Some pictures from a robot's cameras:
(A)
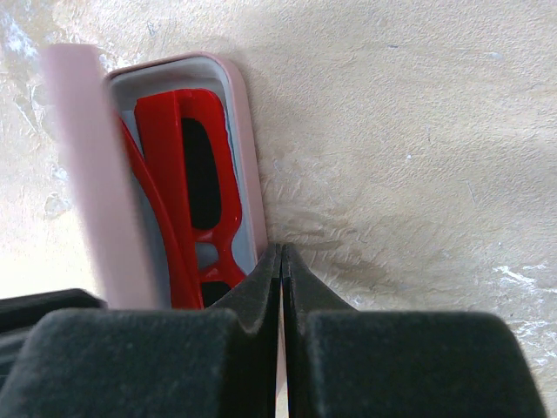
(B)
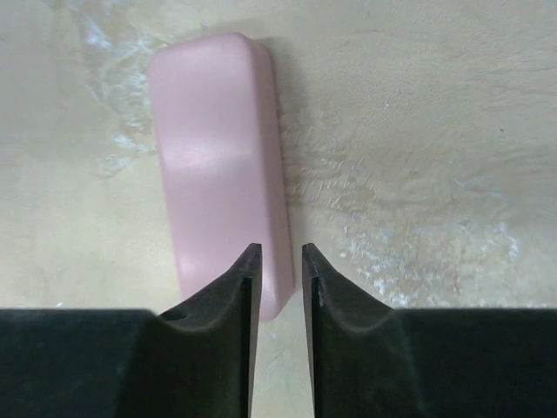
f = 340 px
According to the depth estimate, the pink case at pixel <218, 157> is 18.8 cm from the camera.
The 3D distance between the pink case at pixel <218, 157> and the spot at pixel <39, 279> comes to 24.3 cm.
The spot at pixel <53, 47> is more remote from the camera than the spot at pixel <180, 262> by 3.6 cm.
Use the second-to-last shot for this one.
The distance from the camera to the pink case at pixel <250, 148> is 14.1 cm.
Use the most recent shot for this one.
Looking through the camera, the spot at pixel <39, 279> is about 31.1 cm away.
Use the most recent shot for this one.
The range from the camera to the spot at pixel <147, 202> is 25.0 cm.
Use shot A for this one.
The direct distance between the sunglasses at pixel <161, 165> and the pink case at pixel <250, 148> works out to 3.7 cm.
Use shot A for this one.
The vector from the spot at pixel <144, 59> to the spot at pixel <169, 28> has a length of 1.9 cm.
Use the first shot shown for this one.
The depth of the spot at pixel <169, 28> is 14.4 cm.
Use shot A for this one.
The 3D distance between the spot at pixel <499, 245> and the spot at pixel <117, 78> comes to 16.6 cm.
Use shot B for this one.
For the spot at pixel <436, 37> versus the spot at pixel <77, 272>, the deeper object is the spot at pixel <77, 272>.
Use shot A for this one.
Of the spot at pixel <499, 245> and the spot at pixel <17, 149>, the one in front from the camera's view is the spot at pixel <499, 245>.
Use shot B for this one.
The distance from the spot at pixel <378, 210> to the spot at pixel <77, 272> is 25.6 cm.
